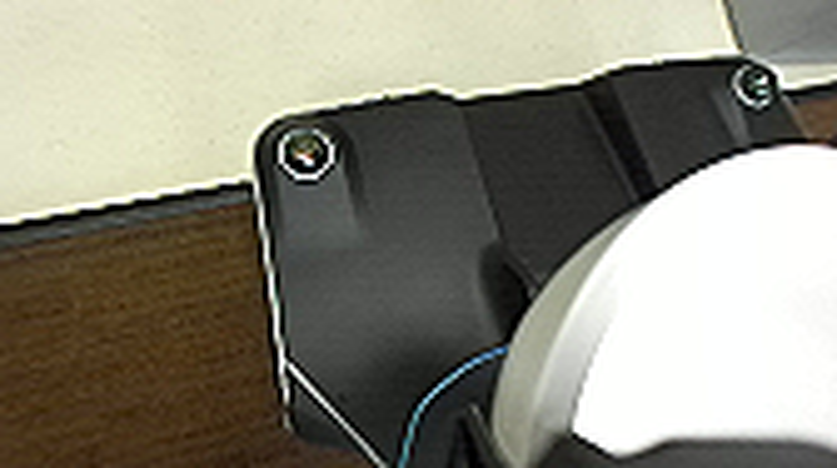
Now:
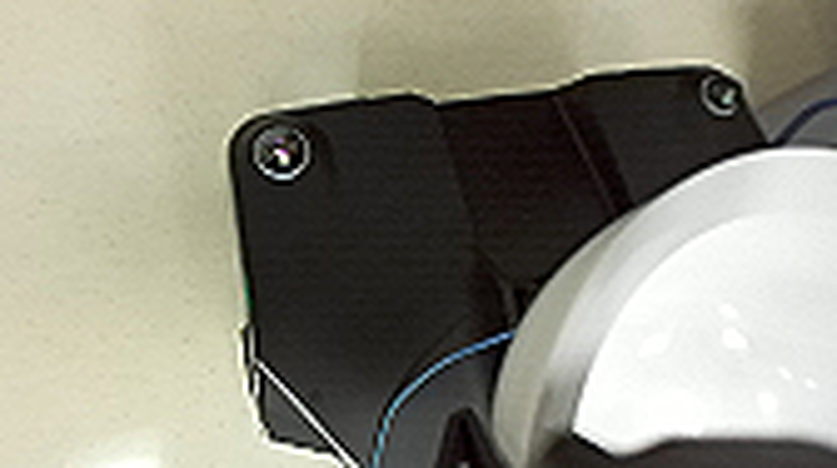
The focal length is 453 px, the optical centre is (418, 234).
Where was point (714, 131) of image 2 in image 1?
[747, 122]
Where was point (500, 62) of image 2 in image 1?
[524, 55]
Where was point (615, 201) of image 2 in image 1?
[643, 197]
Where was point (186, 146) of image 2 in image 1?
[214, 147]
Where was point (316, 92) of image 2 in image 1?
[341, 92]
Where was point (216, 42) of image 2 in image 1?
[241, 43]
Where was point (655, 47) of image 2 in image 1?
[685, 35]
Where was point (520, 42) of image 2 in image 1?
[544, 34]
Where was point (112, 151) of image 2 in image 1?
[143, 153]
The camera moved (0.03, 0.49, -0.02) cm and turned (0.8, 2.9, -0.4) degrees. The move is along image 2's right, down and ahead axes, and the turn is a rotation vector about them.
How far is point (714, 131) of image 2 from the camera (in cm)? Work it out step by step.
Same point in image 1: (747, 122)
Lens distortion: small
With the camera's turn undone = (747, 122) rotated by (-0.8, -2.9, 0.4) degrees = (713, 135)
Shift in y = 135 - 131 = 4 px, too small to triangulate
Depth ~ 55.9 cm
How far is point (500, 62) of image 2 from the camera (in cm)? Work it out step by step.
Same point in image 1: (524, 55)
Lens distortion: small
With the camera's turn undone = (524, 55) rotated by (-0.8, -2.9, 0.4) degrees = (501, 65)
Shift in y = 65 - 62 = 3 px, too small to triangulate
Depth ~ 86.7 cm
